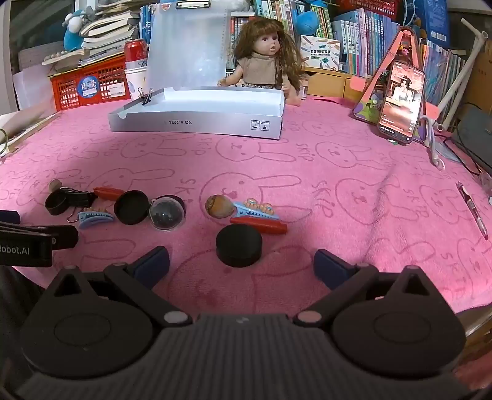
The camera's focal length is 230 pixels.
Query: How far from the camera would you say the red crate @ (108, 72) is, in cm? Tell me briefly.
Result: In this image, the depth of the red crate @ (108, 72) is roughly 55 centimetres.
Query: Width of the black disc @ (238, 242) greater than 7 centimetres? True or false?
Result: False
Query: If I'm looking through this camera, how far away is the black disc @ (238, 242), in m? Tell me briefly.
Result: Seen from the camera, the black disc @ (238, 242) lies at a depth of 0.16 metres.
